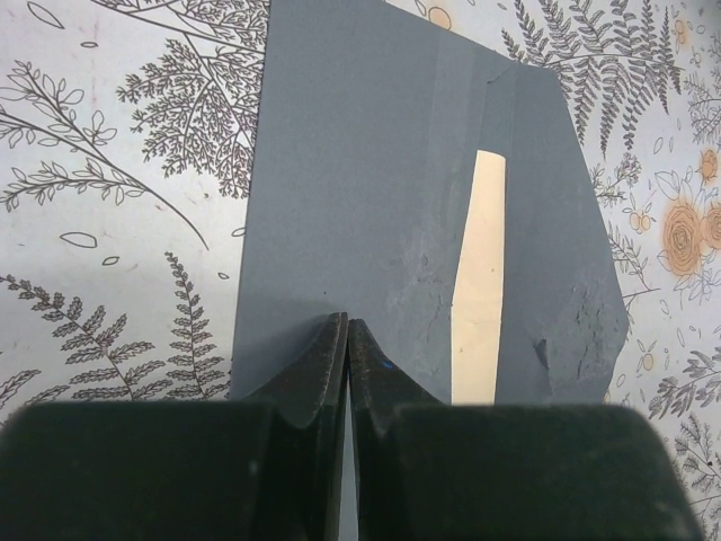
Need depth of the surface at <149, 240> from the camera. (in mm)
126 millimetres from the camera.

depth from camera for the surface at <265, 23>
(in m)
0.142 metres from the camera.

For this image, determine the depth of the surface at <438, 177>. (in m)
I'd say 0.174 metres.

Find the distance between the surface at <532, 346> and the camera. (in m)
Maybe 0.196 metres.

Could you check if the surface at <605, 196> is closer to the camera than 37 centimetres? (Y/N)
Y

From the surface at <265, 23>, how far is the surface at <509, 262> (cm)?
About 13.2 centimetres apart.

